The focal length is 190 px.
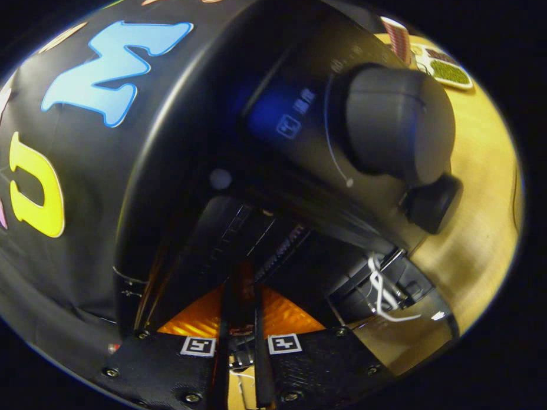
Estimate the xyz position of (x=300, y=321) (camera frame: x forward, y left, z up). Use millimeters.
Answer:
(84, -18, -70)

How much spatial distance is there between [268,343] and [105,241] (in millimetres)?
517

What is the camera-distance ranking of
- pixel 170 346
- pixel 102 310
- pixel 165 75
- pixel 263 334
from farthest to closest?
pixel 102 310
pixel 165 75
pixel 263 334
pixel 170 346

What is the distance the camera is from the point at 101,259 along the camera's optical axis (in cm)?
34.1

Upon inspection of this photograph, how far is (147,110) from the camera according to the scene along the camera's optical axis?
26.8 centimetres

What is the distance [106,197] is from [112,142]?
0.486 ft

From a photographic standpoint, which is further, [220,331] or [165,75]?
[165,75]

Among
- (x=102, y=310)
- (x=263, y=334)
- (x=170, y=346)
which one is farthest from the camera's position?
(x=102, y=310)

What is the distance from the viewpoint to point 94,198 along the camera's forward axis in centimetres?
29.3

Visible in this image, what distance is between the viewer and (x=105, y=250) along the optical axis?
345 millimetres

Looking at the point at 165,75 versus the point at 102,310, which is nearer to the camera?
the point at 165,75

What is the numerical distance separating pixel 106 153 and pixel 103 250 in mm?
301

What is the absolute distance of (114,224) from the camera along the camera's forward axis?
1.112ft

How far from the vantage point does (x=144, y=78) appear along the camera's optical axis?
0.758 ft

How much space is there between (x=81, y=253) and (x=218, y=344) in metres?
0.570

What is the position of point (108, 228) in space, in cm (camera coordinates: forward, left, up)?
(33.4, 40.6, -6.6)

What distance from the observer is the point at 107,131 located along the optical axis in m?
0.250

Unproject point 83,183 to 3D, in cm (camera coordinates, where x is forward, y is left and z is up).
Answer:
(26.6, 42.7, 6.2)

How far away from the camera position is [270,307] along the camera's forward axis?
0.097m

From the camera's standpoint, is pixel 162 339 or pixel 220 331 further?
pixel 220 331

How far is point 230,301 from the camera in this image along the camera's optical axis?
0.330ft

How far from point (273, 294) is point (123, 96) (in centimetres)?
45.5

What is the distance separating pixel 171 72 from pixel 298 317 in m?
0.457
